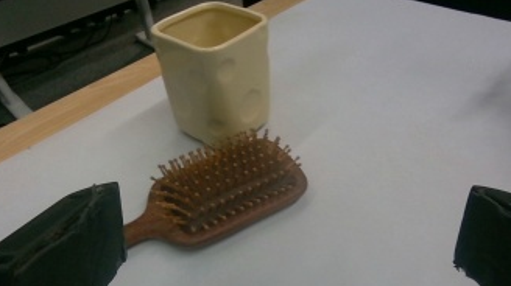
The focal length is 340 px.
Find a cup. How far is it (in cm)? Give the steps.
Position in the image: (200, 33)
Opposite edges: (166, 84), (266, 57)
Size in the image = √((266 − 166)² + (84 − 57)²) = 104 px
Actual size ≈ 9.6 cm
Distance from the camera = focal length × actual size / size in the image = 340 × 9.6 / 104 = 31.4 cm
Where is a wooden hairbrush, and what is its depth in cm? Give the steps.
Position in the image: (223, 187)
Opposite edges: (191, 153), (226, 235)
Size in the image = √((226 − 191)² + (235 − 153)²) = 89 px
Actual size ≈ 7.6 cm
Distance from the camera = focal length × actual size / size in the image = 340 × 7.6 / 89 = 29.0 cm
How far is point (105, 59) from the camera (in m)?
1.738
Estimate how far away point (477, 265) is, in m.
0.082
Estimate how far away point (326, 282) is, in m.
0.246
